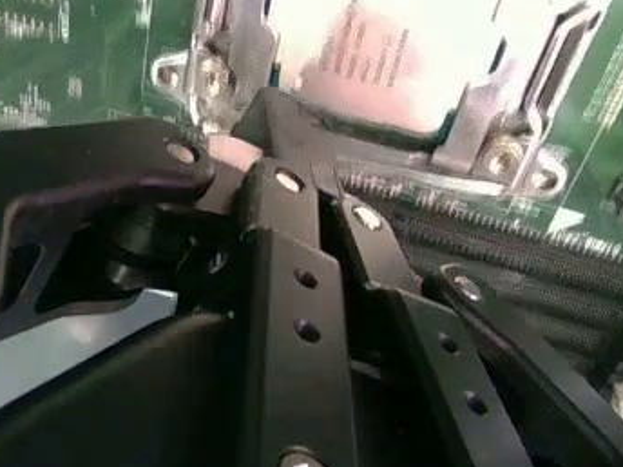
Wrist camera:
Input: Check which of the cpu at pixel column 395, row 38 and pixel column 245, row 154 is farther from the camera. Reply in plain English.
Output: The cpu at pixel column 395, row 38 is more distant.
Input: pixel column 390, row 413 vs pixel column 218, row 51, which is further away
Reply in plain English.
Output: The farther one is pixel column 218, row 51.
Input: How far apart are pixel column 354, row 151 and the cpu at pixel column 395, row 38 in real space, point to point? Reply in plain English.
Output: Best guess: 32 mm.
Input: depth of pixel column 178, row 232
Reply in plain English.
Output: Depth: 111 mm.
